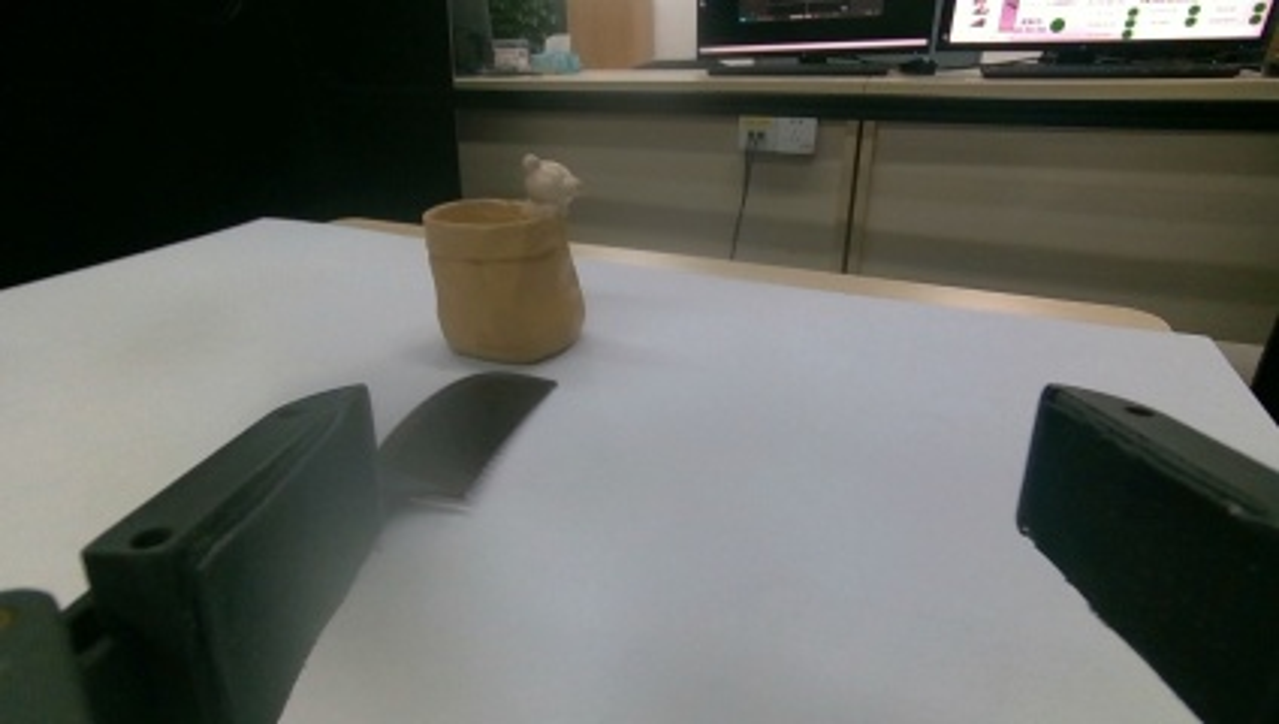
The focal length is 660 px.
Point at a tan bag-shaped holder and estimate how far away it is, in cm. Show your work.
Location: (508, 291)
Edge pixels: (437, 290), (574, 268)
Apparent span = √((574 - 437)² + (290 - 268)²) = 139 px
Actual span ≈ 7.6 cm
Depth = focal length · actual span / apparent span = 660 · 7.6 / 139 = 36.1 cm
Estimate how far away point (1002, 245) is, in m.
1.398
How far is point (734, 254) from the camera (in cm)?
164.2
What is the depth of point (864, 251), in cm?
153.0
